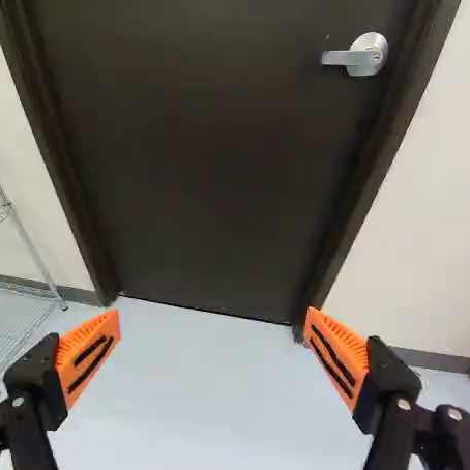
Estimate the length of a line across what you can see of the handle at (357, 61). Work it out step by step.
True size: about 7.2 cm
Edges: (351, 46), (364, 76)
Size in pixels = sqrt((364 - 351)^2 + (76 - 46)^2) = 33 px
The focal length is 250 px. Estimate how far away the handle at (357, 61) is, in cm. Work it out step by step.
Distance = focal length * true size / size in pixels = 250 * 7.2 / 33 = 54.5 cm
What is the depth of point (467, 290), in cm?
82.8
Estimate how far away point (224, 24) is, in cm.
56.0
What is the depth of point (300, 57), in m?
0.571
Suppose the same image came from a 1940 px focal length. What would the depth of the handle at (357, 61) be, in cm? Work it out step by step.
Distance = focal length * true size / size in pixels = 1940 * 7.2 / 33 = 423.3 cm
